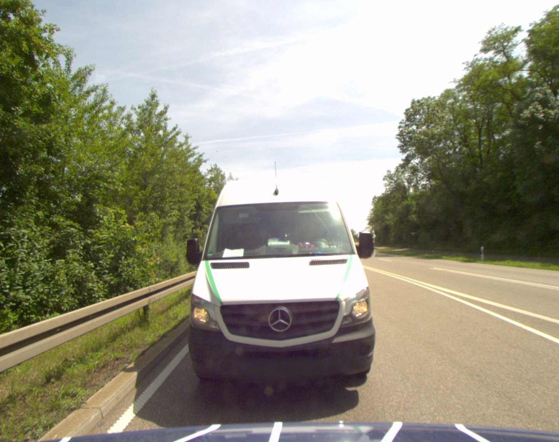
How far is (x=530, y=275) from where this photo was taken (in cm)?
1448

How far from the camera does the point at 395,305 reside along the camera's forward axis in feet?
28.7

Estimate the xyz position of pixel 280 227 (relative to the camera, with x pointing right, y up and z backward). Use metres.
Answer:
(0.02, -0.12, -5.42)

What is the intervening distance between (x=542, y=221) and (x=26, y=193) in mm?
33429

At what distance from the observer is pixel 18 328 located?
6.23 metres

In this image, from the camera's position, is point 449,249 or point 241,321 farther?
point 449,249

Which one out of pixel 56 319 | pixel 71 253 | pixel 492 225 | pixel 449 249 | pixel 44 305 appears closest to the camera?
pixel 44 305

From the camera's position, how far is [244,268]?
3.96 meters

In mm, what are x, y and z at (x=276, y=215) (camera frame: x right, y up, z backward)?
(-39, 55, -4535)

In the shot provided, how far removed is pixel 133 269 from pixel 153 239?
1745 mm

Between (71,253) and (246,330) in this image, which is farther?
(71,253)

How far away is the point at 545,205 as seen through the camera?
28.2m

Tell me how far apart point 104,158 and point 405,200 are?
63.3 metres

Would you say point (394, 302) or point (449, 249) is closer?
point (394, 302)

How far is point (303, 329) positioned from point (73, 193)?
9502mm

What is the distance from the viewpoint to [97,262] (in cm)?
892

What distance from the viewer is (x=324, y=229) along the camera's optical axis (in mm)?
5468

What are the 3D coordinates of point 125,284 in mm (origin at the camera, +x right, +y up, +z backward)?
(-4196, -1742, -9539)

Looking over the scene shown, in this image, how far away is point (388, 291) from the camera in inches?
447

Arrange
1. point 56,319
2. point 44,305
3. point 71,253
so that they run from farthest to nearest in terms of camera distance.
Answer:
1. point 71,253
2. point 56,319
3. point 44,305

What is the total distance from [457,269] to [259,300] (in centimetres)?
1753

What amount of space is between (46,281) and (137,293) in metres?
2.98

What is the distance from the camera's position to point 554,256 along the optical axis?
25.1m
